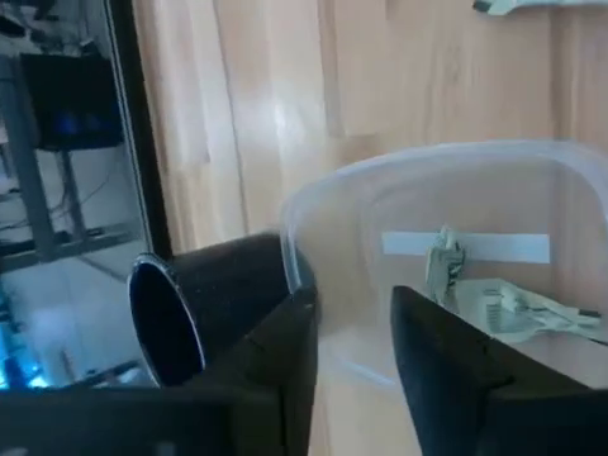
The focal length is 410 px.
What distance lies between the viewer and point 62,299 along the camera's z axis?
12.114 feet

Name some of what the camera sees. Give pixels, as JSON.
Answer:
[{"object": "black cup", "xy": [181, 310]}]

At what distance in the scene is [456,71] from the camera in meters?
0.172

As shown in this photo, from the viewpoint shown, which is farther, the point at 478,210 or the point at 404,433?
the point at 404,433

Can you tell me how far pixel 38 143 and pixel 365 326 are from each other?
2.507 meters

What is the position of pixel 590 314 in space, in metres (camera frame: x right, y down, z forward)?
(0.107, 0.032, 0.147)

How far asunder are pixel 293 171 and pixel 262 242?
5.1 centimetres

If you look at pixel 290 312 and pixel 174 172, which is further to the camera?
pixel 174 172

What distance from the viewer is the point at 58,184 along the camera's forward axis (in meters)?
2.866

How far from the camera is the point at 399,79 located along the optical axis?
192mm

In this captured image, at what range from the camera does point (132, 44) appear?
1.231 ft

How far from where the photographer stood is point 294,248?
10.66 inches

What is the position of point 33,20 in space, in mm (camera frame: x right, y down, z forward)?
(-1847, -1416, 2852)

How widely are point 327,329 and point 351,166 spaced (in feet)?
0.359

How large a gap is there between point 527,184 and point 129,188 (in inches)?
112.82

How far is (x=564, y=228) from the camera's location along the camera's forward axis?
153 millimetres

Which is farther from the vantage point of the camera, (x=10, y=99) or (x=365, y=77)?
(x=10, y=99)

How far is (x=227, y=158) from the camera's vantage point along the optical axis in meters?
0.313
